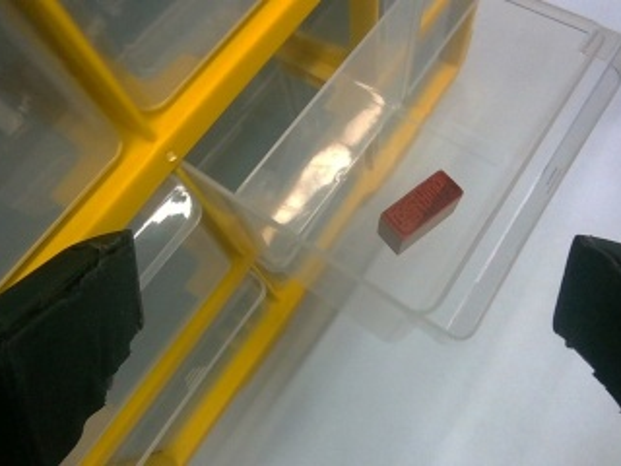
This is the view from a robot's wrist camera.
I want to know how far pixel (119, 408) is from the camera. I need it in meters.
0.180
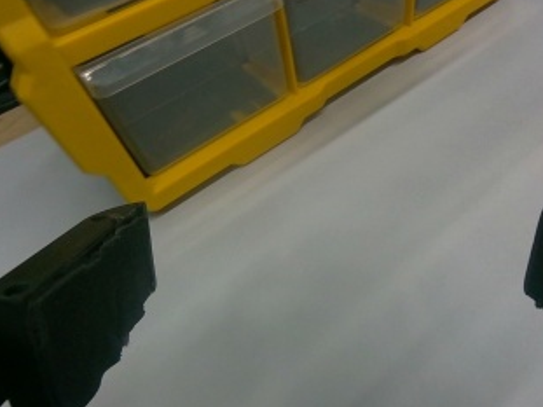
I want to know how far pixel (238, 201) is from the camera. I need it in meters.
0.261
